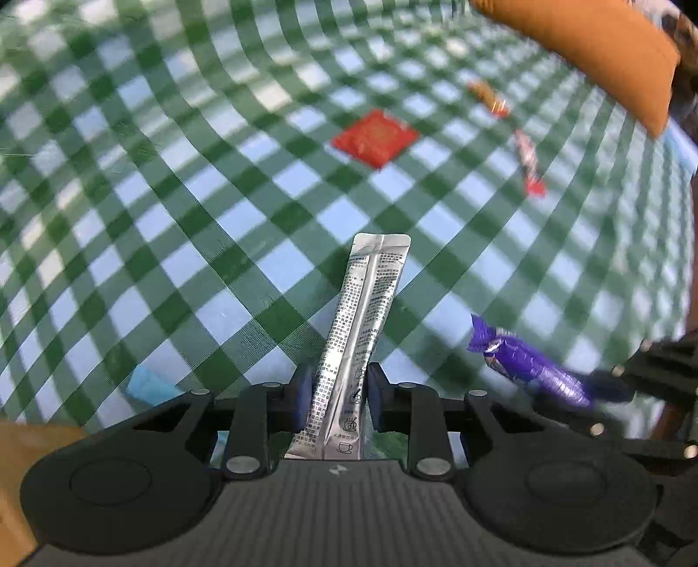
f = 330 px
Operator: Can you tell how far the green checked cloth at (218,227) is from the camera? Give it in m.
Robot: 0.238 meters.
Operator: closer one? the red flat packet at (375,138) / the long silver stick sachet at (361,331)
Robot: The long silver stick sachet.
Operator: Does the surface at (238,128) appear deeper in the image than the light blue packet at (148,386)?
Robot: Yep.
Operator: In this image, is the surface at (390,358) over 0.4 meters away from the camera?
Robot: Nope.
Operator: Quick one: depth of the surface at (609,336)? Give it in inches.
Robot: 8.1 inches.
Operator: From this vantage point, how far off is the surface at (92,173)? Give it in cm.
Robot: 24.5 centimeters.
